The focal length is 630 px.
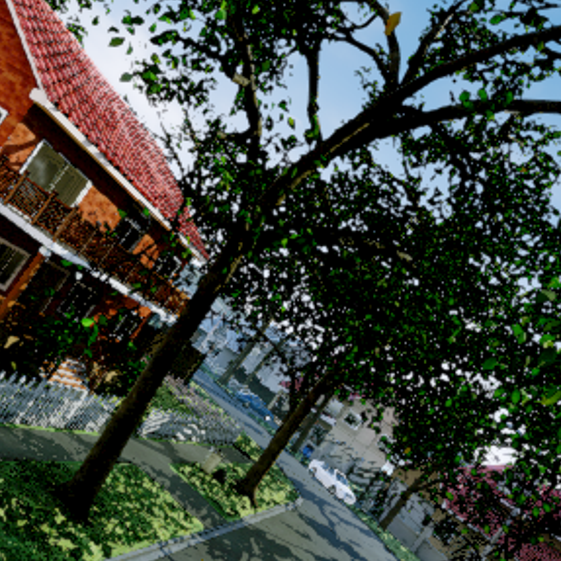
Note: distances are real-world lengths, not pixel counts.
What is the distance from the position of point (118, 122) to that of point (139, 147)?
5.48ft

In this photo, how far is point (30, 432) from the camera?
13779mm

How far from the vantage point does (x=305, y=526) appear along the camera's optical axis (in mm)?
25586

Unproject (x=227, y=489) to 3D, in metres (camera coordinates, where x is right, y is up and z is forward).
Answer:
(-1.98, -7.56, 21.92)

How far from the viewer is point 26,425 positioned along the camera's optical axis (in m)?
14.1

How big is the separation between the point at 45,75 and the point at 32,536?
1200 cm

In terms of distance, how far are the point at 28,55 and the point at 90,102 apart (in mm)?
3578

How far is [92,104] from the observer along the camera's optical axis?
20544 mm

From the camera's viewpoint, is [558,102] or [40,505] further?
[558,102]

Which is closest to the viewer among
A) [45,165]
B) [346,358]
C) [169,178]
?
[346,358]

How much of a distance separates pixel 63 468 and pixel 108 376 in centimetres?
1079

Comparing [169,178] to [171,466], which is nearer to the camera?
[171,466]

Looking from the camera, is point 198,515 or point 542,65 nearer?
point 542,65

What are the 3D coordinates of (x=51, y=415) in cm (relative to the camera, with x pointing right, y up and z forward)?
(-571, -335, 1481)

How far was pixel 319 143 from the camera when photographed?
41.4ft

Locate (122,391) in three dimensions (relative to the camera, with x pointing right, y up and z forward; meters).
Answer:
(-5.79, -4.05, 21.86)

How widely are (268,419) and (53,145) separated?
1791 inches

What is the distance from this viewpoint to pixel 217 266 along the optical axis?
38.9ft

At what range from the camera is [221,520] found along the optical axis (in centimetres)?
1809

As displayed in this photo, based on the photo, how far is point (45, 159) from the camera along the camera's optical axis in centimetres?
2321

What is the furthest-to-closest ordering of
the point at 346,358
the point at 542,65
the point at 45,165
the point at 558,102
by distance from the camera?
the point at 45,165 > the point at 558,102 > the point at 346,358 > the point at 542,65

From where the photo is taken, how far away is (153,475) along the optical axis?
56.6 ft

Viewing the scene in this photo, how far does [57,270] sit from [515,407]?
17.7 m
